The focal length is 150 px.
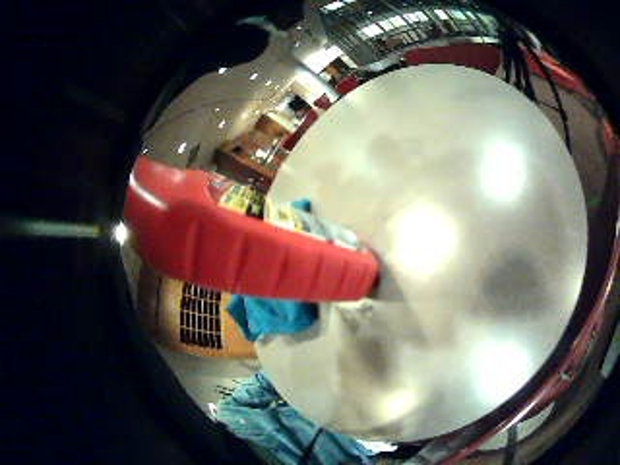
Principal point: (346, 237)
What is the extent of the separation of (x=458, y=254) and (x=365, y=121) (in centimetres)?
26.6

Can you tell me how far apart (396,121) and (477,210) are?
0.540 ft

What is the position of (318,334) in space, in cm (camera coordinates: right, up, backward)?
(-3.2, -11.2, -14.8)

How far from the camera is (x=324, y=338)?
0.140 m

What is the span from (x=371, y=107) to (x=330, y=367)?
0.416m

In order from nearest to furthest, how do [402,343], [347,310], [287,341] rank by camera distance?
1. [402,343]
2. [347,310]
3. [287,341]

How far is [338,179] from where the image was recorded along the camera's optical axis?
216 millimetres

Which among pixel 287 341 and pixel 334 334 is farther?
pixel 287 341

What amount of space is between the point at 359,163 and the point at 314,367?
26.8 centimetres

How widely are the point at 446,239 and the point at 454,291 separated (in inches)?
1.36

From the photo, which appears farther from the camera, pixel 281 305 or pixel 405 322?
pixel 281 305

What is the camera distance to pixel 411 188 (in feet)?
0.384

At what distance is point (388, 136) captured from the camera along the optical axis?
160 mm

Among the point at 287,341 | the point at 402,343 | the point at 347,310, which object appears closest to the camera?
the point at 402,343

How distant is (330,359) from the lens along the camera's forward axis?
0.406 feet

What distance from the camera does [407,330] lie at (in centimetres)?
8.6

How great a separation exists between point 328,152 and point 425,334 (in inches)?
13.25

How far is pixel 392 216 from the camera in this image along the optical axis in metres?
0.125

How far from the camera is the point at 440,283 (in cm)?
8.1

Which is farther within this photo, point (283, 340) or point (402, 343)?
point (283, 340)

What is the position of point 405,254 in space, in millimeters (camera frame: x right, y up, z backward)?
(44, -13, -105)

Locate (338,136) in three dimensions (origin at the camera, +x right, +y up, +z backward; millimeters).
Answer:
(-19, 222, -281)

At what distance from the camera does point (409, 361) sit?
7.5 centimetres
